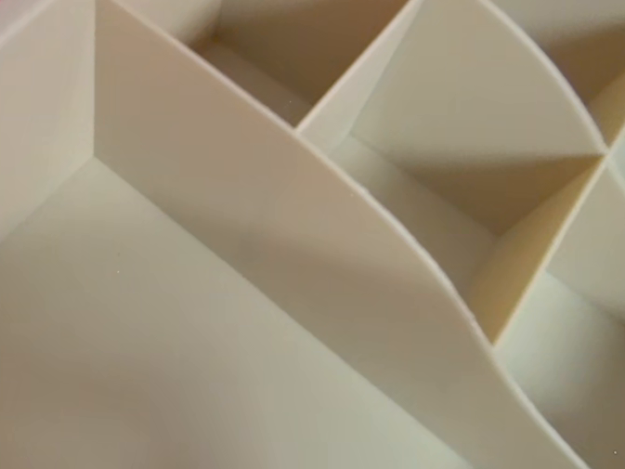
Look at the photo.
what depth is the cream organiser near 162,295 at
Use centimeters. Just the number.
14.4

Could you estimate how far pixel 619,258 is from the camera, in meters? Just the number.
0.169

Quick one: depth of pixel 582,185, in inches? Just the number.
6.0

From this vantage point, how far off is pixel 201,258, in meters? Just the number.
0.151

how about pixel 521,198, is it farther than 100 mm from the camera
Yes.

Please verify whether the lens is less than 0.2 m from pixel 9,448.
Yes.

